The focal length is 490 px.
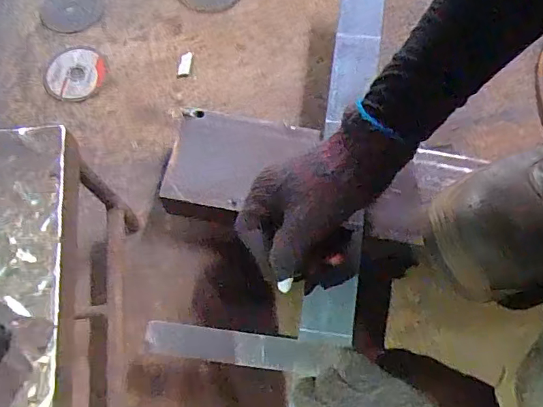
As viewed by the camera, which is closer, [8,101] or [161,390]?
[161,390]

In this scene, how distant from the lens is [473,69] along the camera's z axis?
0.334m

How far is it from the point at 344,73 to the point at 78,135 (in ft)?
0.985

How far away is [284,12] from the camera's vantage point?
618mm

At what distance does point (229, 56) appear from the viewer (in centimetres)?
59.4

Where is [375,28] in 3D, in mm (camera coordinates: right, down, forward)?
(110, -184, 516)

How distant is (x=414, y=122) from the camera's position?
1.133 ft

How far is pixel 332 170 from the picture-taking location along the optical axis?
0.349 meters

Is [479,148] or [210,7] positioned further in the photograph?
[210,7]

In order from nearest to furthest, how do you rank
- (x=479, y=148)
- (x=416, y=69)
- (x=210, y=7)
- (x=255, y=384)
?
(x=416, y=69)
(x=255, y=384)
(x=479, y=148)
(x=210, y=7)

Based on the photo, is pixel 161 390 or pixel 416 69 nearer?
pixel 416 69

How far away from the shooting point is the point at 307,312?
423 millimetres

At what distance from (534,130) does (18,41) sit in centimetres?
61.9

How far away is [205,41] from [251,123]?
16.6 centimetres

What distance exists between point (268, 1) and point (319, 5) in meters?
0.065

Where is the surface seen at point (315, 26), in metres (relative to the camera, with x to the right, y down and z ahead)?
(0.055, -0.220, 0.613)

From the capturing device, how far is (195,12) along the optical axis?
617 mm

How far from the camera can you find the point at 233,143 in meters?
0.490

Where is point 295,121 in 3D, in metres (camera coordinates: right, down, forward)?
(0.027, -0.093, 0.560)

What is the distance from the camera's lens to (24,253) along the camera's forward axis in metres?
0.312

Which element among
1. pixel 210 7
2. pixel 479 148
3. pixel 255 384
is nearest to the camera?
pixel 255 384

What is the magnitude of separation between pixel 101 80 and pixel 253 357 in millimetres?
377

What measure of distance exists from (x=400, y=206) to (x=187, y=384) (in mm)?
262
